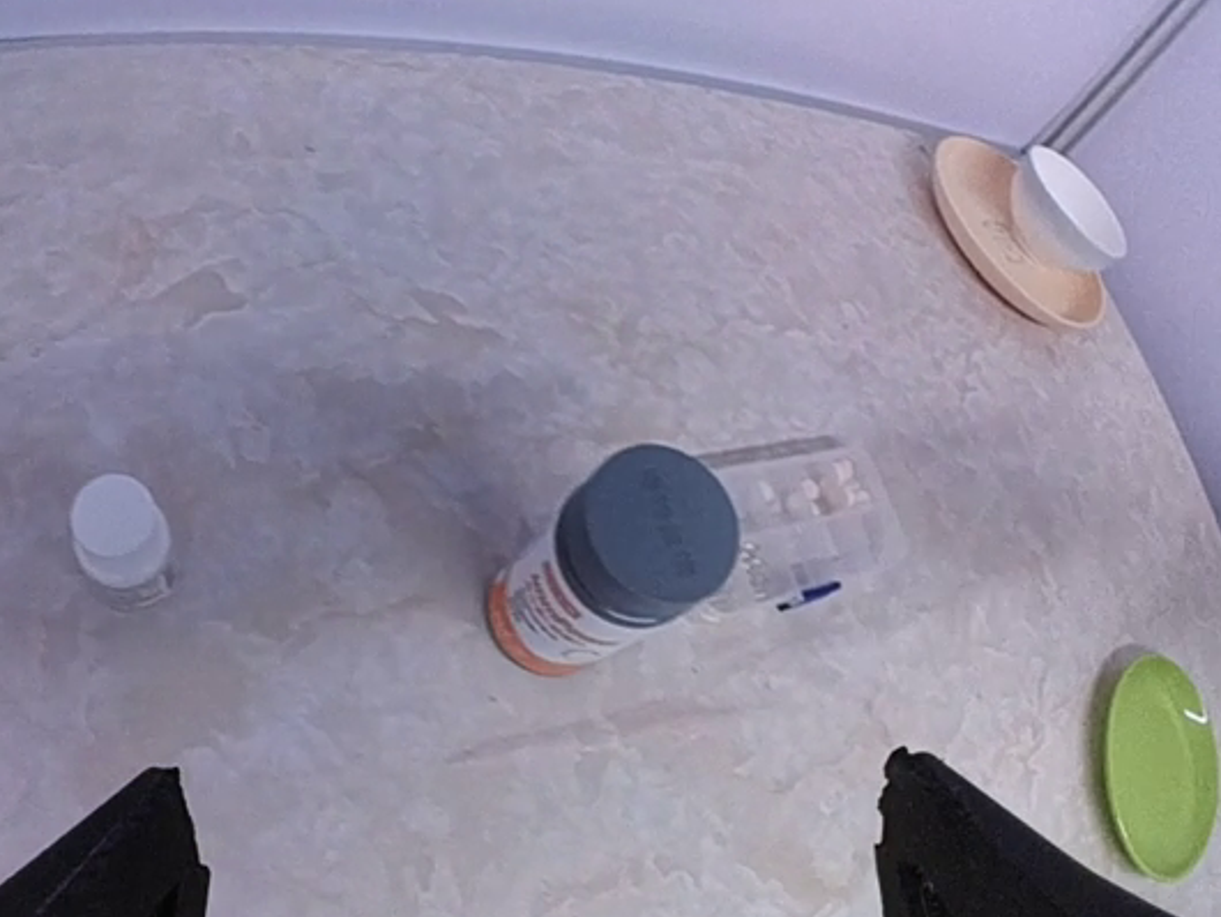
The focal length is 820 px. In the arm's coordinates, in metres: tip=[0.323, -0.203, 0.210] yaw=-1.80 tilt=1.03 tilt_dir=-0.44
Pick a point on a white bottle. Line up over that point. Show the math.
White bottle: pixel (118, 526)
Going straight down, the gripper lands at: (353, 839)
Error right in the image ≈ -0.088 m
Error up in the image ≈ 0.087 m
Image right, in the arm's axes = (cos(yaw), sin(yaw)) = (cos(-1.80), sin(-1.80)) = (-0.227, -0.974)
Image up, in the arm's axes = (-sin(yaw), cos(yaw)) = (0.974, -0.227)
Move = error right × image right + error up × image up = -0.088 × (-0.227, -0.974) + 0.087 × (0.974, -0.227) = (0.105, 0.066) m
New position = tip + move = (0.323, -0.203) + (0.105, 0.066) = (0.428, -0.137) m
Length of the move = √(0.105² + 0.066²) = 0.124 m
Lined up already (within 0.02 m)? 0.124 ≥ 0.02, so no
